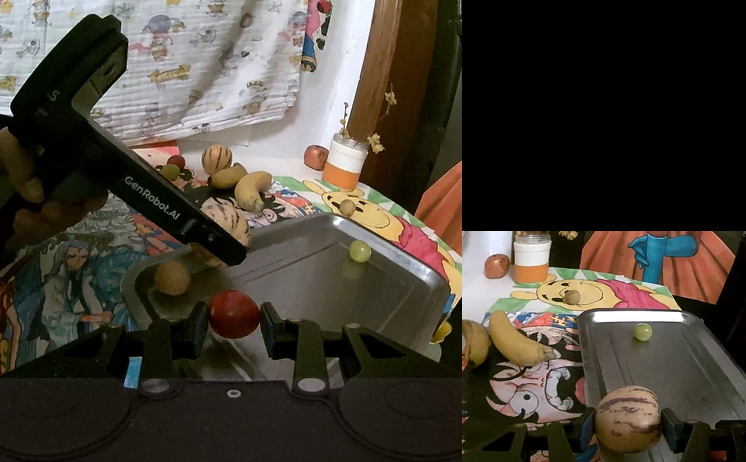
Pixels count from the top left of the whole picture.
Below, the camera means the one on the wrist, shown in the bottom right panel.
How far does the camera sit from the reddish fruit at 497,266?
42.9 cm
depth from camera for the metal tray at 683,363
26.6 cm
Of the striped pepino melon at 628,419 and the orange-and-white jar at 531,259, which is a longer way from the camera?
the orange-and-white jar
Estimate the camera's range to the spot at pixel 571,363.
24.9 cm
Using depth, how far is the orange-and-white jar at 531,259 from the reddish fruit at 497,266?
10.4 cm
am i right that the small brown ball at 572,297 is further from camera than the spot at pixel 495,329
yes
